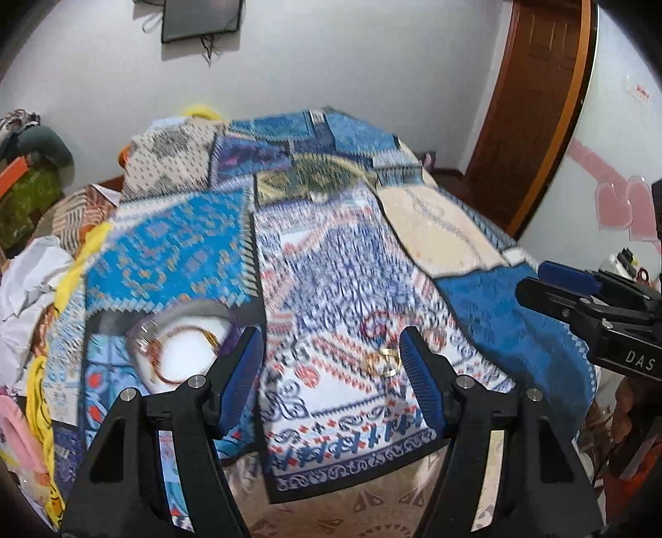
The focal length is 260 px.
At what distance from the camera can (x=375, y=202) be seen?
308mm

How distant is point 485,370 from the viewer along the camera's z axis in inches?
5.95

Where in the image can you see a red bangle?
(374, 326)

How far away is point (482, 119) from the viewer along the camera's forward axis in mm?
1581

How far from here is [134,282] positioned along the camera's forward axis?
212 mm

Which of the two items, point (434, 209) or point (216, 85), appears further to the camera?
point (216, 85)

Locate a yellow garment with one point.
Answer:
(78, 265)

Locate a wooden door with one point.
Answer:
(533,103)

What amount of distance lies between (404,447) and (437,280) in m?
0.16

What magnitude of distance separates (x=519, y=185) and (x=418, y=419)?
1.93m

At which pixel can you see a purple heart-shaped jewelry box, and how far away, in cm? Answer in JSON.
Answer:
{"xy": [181, 352], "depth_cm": 16.8}

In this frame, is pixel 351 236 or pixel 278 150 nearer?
pixel 351 236

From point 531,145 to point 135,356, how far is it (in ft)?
6.83

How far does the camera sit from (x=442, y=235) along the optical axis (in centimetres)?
30.9

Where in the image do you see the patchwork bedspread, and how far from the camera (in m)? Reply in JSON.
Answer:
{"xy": [331, 269], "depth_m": 0.217}

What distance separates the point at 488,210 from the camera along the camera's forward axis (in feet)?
5.75

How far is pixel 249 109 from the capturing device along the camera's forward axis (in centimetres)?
115.5

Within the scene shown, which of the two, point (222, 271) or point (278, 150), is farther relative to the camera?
point (278, 150)

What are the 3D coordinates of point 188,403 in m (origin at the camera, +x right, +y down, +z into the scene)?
(-0.045, 0.043, 0.062)

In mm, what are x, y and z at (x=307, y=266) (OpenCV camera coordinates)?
(-24, 0, 244)

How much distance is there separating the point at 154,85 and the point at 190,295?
1.37 meters

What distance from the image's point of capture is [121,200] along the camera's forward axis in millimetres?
406
